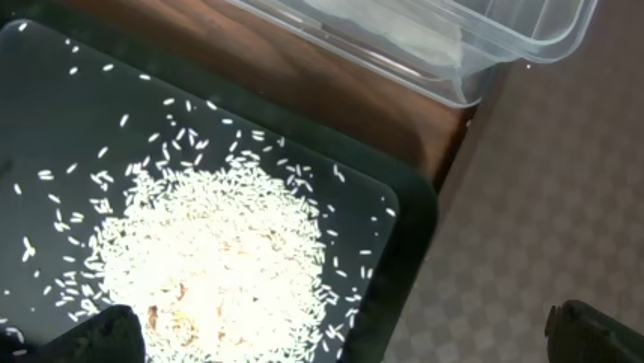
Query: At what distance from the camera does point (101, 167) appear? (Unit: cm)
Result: 28 centimetres
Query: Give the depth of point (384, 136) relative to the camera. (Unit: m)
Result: 0.30 metres
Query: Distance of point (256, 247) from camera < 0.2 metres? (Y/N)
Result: N
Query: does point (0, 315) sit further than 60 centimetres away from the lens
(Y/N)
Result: N
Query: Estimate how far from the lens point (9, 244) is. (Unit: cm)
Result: 27 centimetres
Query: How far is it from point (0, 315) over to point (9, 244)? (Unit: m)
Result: 0.04 metres
